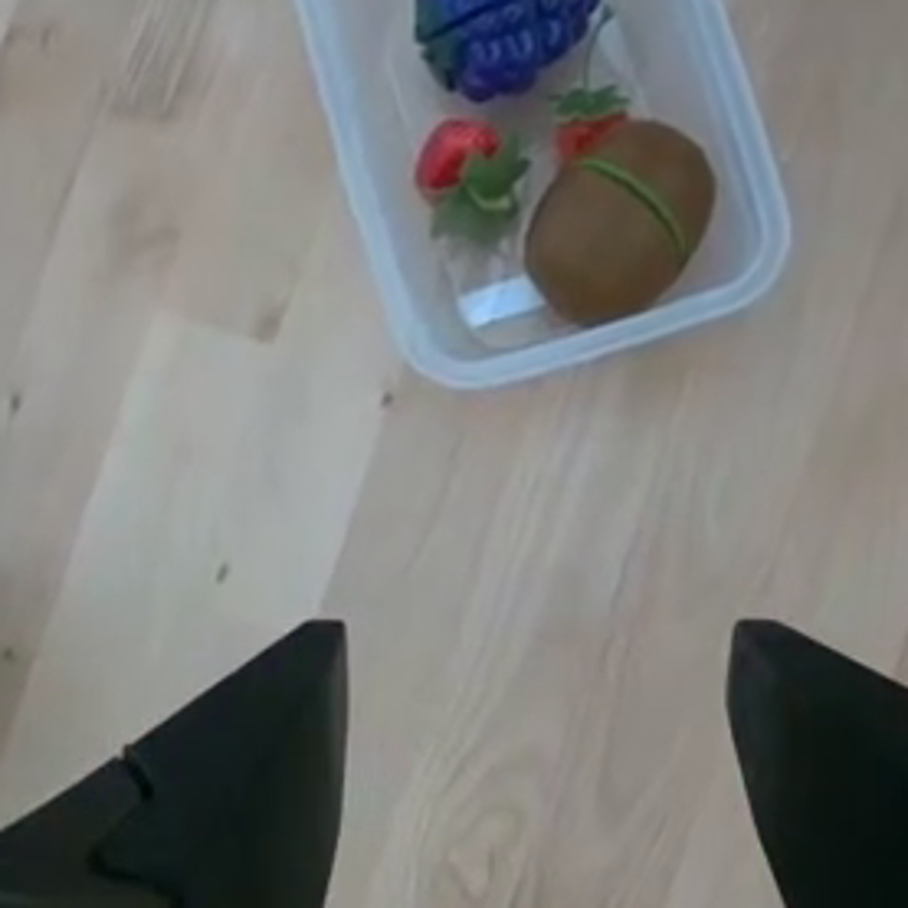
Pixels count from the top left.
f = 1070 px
Q: Can I get the width of the brown fruit located at (621, 221)?
A: 6.3 cm
